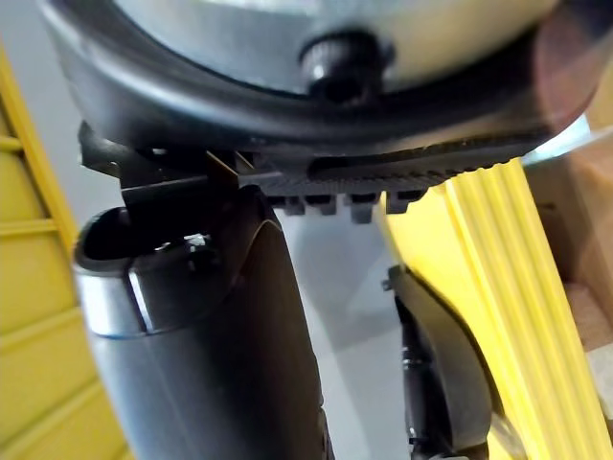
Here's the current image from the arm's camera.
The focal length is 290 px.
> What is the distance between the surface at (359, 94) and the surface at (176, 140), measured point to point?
Around 41 mm.
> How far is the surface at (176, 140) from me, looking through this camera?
Around 64 mm.
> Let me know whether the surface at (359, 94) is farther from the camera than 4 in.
No
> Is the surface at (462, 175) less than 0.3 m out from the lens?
Yes
